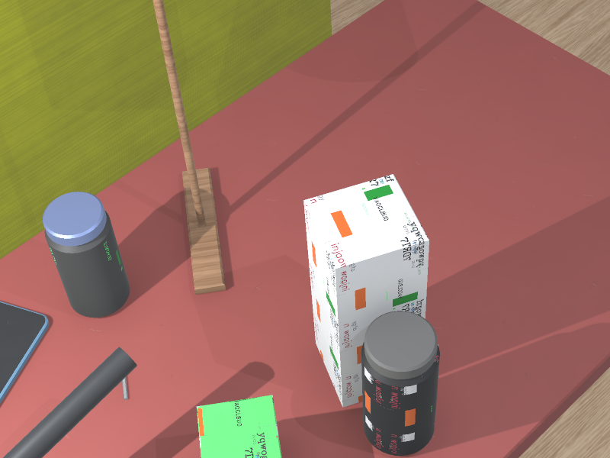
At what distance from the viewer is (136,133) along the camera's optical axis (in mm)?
1466

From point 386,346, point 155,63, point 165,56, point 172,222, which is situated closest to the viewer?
point 386,346

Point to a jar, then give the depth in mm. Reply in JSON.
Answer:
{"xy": [86, 254], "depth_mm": 987}

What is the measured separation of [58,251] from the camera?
3.235 feet

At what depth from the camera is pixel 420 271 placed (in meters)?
0.869

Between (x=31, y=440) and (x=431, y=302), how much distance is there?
40.1cm

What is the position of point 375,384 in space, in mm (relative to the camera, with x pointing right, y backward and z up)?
(56, -873, -124)

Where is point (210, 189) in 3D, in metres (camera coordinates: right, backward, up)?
(-0.100, -1.150, 0.041)

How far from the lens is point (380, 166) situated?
1.174 meters

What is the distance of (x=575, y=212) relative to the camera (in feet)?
3.669

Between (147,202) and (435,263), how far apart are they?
312mm

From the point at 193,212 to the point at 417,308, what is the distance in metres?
0.317

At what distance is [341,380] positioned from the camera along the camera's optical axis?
3.125ft

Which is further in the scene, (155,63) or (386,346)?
(155,63)

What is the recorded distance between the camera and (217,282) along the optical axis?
42.19 inches

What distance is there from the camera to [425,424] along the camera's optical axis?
0.921 m

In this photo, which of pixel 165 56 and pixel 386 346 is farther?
pixel 165 56

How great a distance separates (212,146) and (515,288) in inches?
14.59
